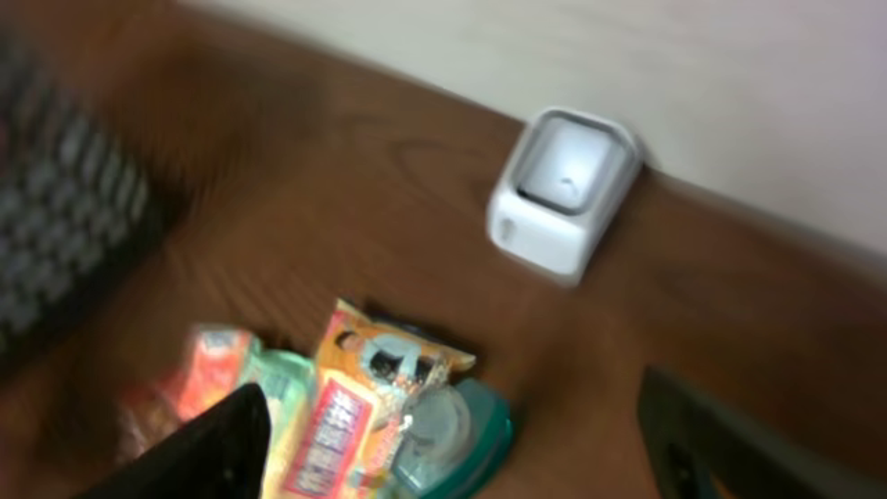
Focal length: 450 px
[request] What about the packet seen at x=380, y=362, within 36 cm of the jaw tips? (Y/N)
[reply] Y.
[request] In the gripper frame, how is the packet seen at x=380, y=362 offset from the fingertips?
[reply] Left by 4.4 cm; down by 14.2 cm; forward by 19.2 cm.
